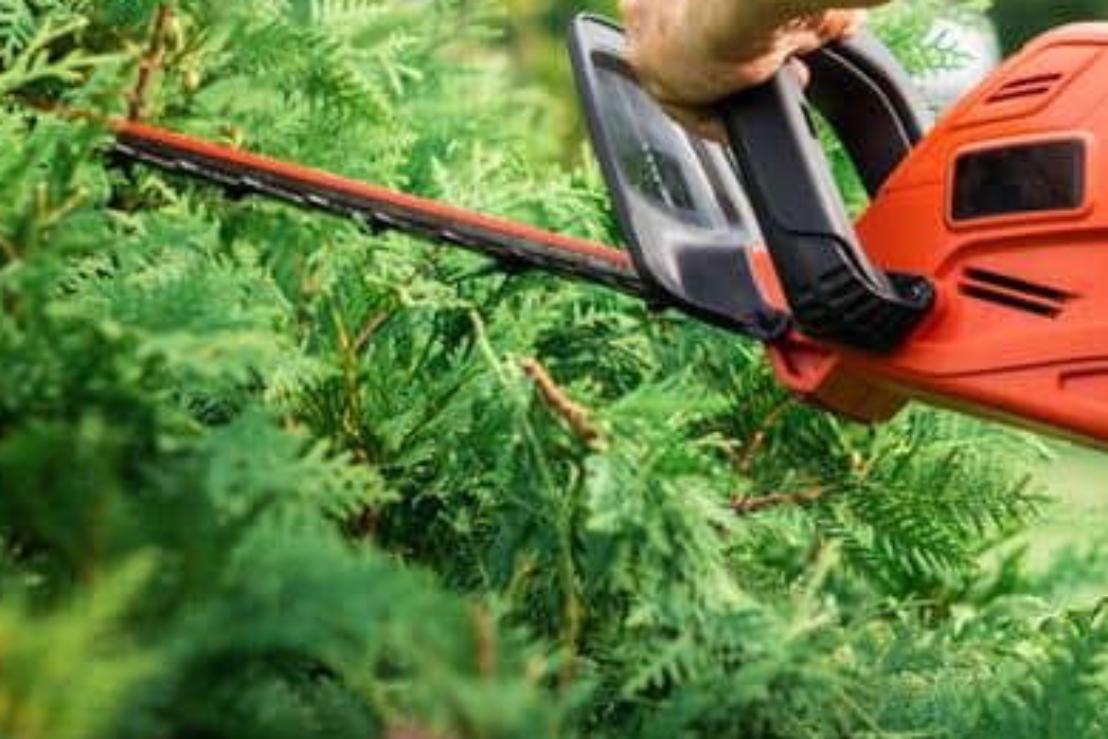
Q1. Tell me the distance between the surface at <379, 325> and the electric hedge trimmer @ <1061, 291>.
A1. 0.28 m.

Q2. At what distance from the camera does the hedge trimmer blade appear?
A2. 1.31 m.

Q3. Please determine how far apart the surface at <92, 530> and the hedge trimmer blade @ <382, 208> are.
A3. 0.33 m.

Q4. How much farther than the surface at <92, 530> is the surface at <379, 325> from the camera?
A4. 0.27 m.

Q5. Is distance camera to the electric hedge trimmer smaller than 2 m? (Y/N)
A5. Y.

